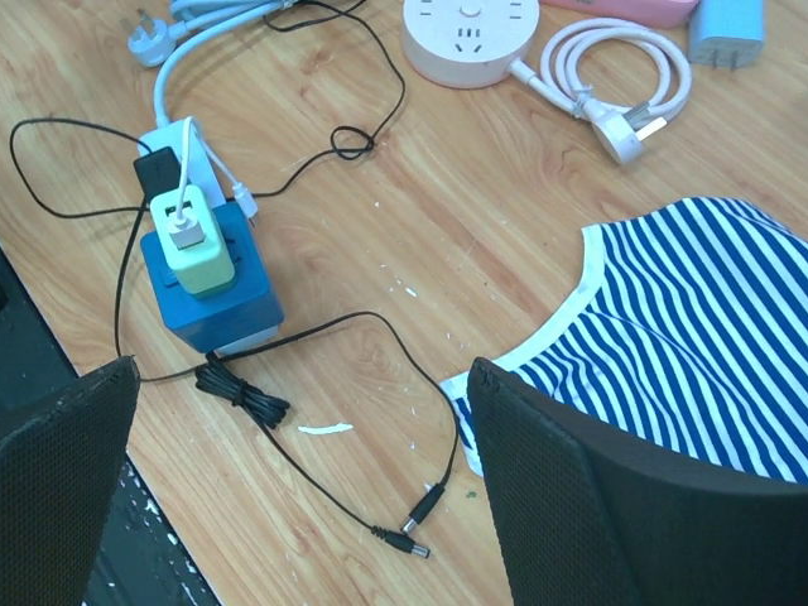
How far does the black plug seen at x=429, y=499 sit from the gripper fingertips?
[a] 35.7 inches [b] 8.2 inches [c] 17.1 inches [d] 3.9 inches
Answer: b
Is the gripper to the left of the charger seen at x=727, y=34 in the image?
[a] No [b] Yes
Answer: b
After a 20 inches push forward along its pointing axis, is the end effector still shy of the charger seen at x=727, y=34?
[a] Yes [b] No
Answer: b
